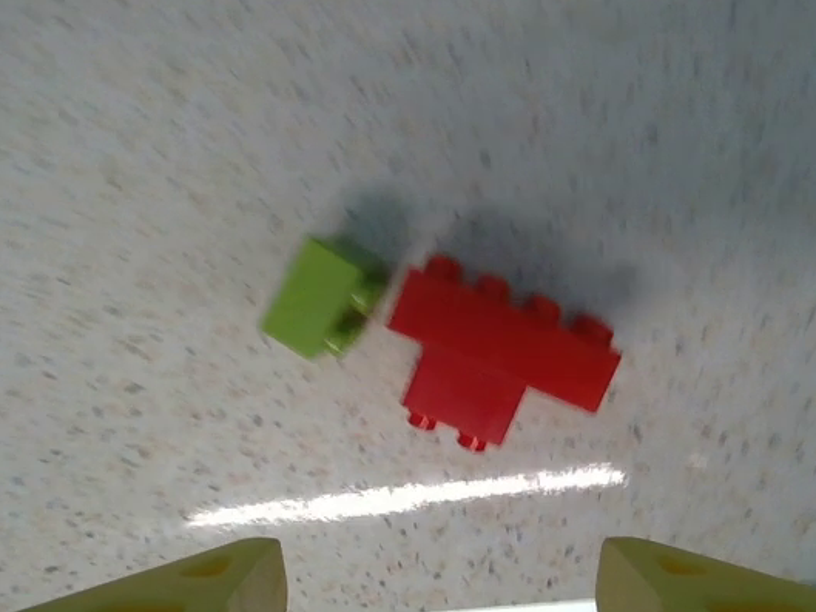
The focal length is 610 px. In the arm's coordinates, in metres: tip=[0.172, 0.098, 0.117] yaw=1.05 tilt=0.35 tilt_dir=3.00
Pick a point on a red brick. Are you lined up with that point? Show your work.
Red brick: pixel (500, 344)
Where the gripper would land: (475, 427)
Gap right in the image ≈ 0.007 m
Gap up in the image ≈ 0.024 m
Image right, in the arm's axes = (cos(yaw), sin(yaw)) = (cos(1.05), sin(1.05)) = (0.498, 0.867)
Image up, in the arm's axes = (-sin(yaw), cos(yaw)) = (-0.867, 0.498)
Move = gap right × image right + gap up × image up = 0.007 × (0.498, 0.867) + 0.024 × (-0.867, 0.498) = (-0.017, 0.018) m
New position = tip + move = (0.172, 0.098) + (-0.017, 0.018) = (0.155, 0.116) m
Distance to move = √((-0.017)² + 0.018²) = 0.025 m
Lined up (within 0.02 m)? 0.025 ≥ 0.02, so no
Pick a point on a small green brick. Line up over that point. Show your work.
Small green brick: pixel (320, 298)
Where the gripper would land: (475, 427)
Gap right in the image ≈ -0.044 m
Gap up in the image ≈ 0.037 m
Image right, in the arm's axes = (cos(yaw), sin(yaw)) = (cos(1.05), sin(1.05)) = (0.498, 0.867)
Image up, in the arm's axes = (-sin(yaw), cos(yaw)) = (-0.867, 0.498)
Move = gap right × image right + gap up × image up = -0.044 × (0.498, 0.867) + 0.037 × (-0.867, 0.498) = (-0.054, -0.020) m
New position = tip + move = (0.172, 0.098) + (-0.054, -0.020) = (0.118, 0.078) m
Distance to move = √((-0.054)² + (-0.020)²) = 0.058 m
Lined up before moving (within 0.02 m)? 0.058 ≥ 0.02, so no
